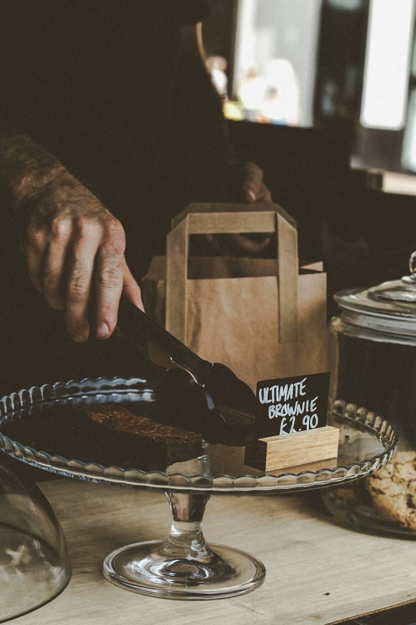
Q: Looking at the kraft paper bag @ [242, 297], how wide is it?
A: Approximately 192 mm
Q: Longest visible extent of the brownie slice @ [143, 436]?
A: Approximately 102 mm
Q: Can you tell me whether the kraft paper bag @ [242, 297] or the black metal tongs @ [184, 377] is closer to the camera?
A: The black metal tongs
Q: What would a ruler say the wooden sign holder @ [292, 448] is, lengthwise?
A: Approximately 72 mm
